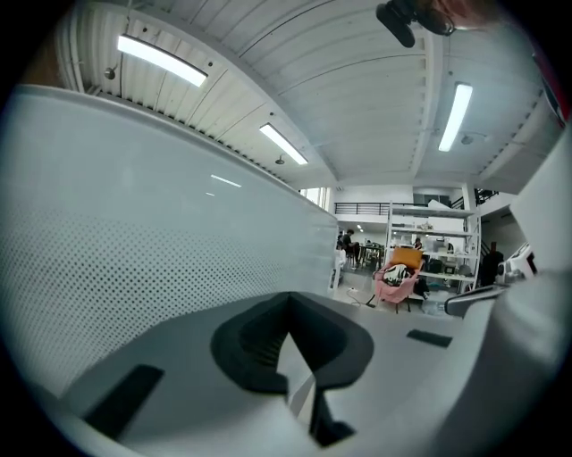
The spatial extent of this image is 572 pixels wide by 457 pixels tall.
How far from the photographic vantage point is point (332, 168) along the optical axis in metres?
3.022

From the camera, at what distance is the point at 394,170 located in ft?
8.339

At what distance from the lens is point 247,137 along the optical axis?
237.0 cm

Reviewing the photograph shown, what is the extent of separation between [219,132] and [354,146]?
8.763 ft

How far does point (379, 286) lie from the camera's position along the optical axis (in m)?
1.794

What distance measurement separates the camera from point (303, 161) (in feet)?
7.989

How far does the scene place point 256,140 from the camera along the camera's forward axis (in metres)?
2.441

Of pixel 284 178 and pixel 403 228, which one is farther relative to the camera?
pixel 284 178

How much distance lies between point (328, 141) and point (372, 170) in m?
1.510

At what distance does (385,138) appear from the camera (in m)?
1.758

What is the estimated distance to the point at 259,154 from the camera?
297.3 centimetres

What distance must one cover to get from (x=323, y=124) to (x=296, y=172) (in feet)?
6.259

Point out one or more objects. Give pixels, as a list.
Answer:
- dotted door (134,223)

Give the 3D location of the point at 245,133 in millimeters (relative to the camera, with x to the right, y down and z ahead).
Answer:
(-789, -1850, 2234)

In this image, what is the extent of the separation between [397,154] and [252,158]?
3290 mm

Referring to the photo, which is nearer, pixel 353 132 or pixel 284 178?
pixel 353 132

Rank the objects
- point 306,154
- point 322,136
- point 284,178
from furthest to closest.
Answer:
1. point 284,178
2. point 306,154
3. point 322,136

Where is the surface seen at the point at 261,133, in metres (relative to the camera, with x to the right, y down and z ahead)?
(-0.466, -1.808, 2.219)
